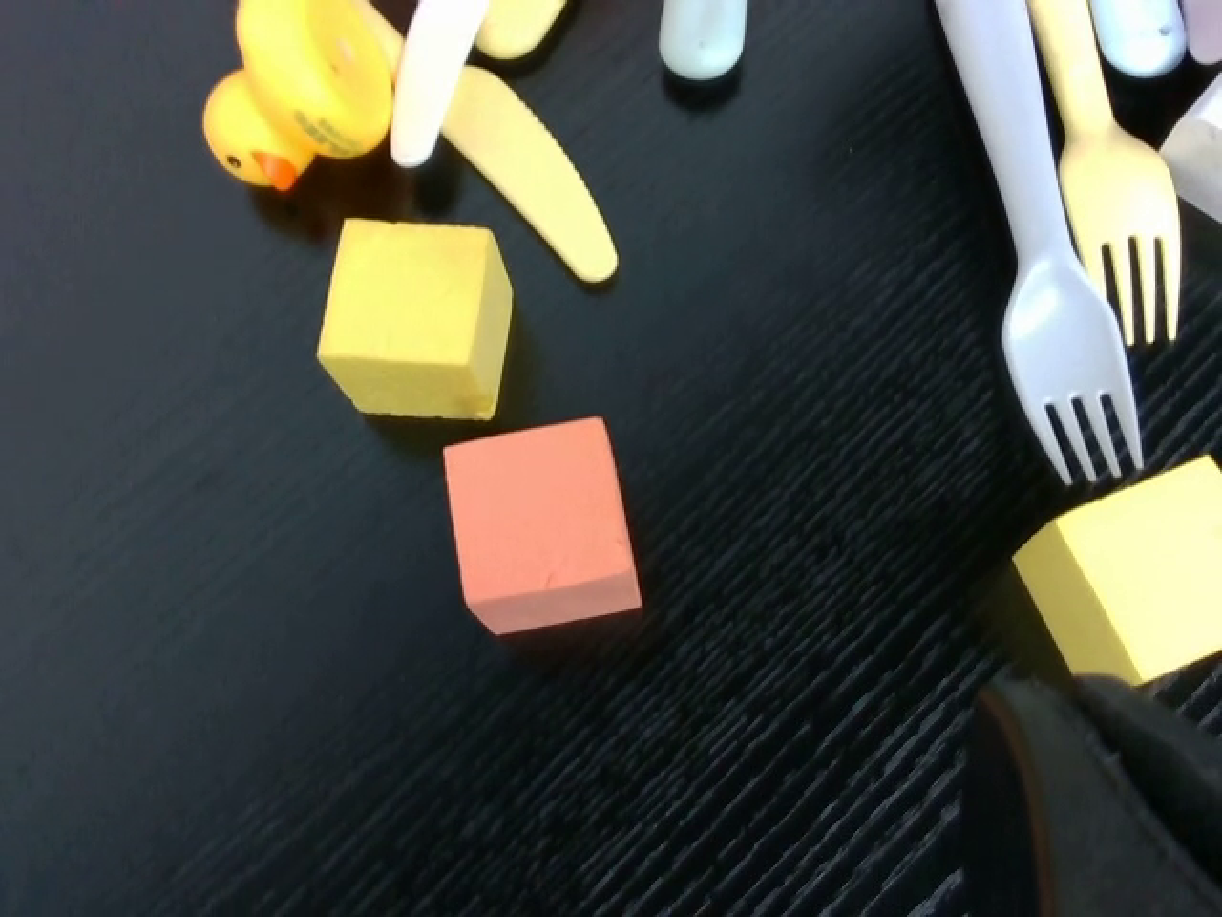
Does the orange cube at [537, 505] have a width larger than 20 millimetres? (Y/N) Y
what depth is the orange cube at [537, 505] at 0.239 metres
